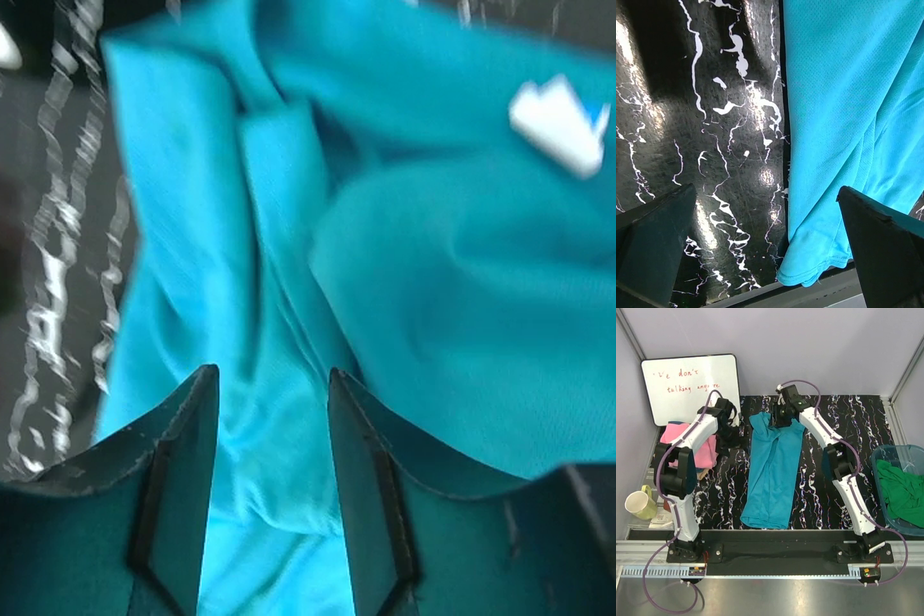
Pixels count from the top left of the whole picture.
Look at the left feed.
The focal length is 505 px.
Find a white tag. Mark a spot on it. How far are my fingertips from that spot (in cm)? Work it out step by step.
Where the fingertips would meet: at (270, 378), depth ~ 14.9 cm
White tag: at (561, 109), depth ~ 13.7 cm
Forward = object depth - fingertip depth = 13.7 - 14.9 = -1.2 cm
Right of the fingertips ~ 8.1 cm
Down from the fingertips ~ -7.6 cm
Total distance = sqrt(forward**2 + right**2 + down**2) = sqrt((-1.2)**2 + 8.1**2 + (-7.6)**2) = 11.2 cm
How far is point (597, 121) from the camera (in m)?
0.137
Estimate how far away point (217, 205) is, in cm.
17.0
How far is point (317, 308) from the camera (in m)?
0.166
